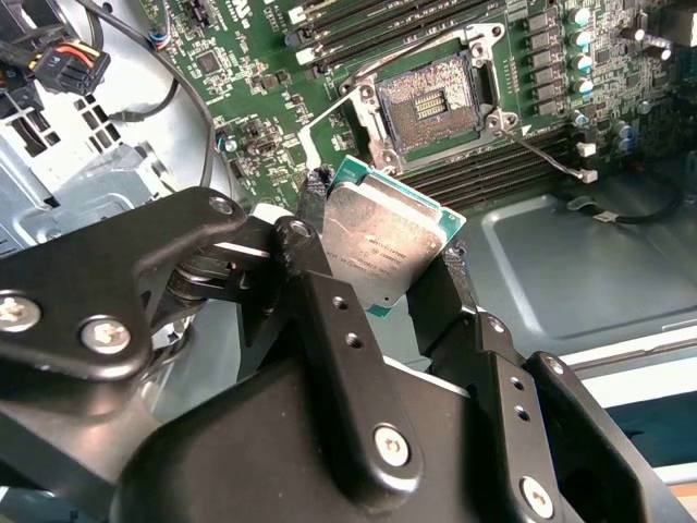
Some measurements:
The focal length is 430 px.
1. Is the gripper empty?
No, it's holding a chip with a silver metal lid.
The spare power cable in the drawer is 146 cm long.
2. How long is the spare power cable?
146 cm
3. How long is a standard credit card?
A standard credit card is about 85.6 mm long.
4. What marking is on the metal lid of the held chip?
It has several lines of small printed text.
5. Work out how much farther the surface at column 515, row 184 lies from the camera than the surface at column 36, row 148 does. Reply in plain English.
About 7.9 cm further away.
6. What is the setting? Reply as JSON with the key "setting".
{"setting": "inside an open computer case"}
7. How far does the cpu at column 381, row 245 lie from the point of view of this shot? Reply in plain English.
Depth: 14.4 cm.
